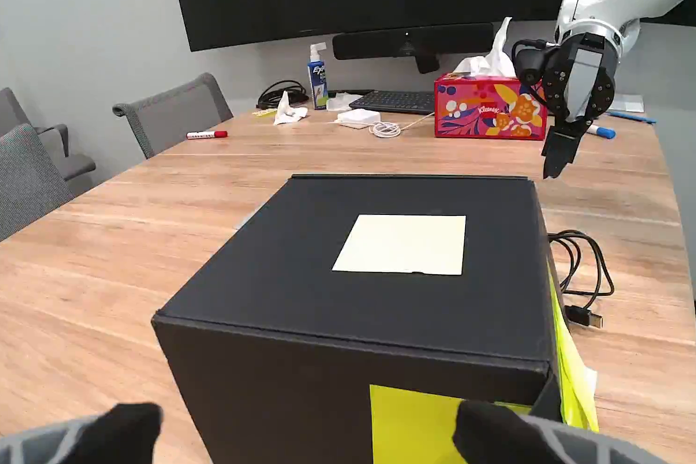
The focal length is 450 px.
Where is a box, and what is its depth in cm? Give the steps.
Pixel: (474, 106)
Endpoints: (490, 137), (492, 76)
Size in pixels = √((492 - 490)² + (137 - 76)²) = 61 px
Real size ≈ 12.0 cm
Depth = focal length · real size / size in pixels = 450 · 12.0 / 61 = 88.5 cm
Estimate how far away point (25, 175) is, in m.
0.933
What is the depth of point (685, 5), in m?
0.858
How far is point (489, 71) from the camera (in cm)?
90.8
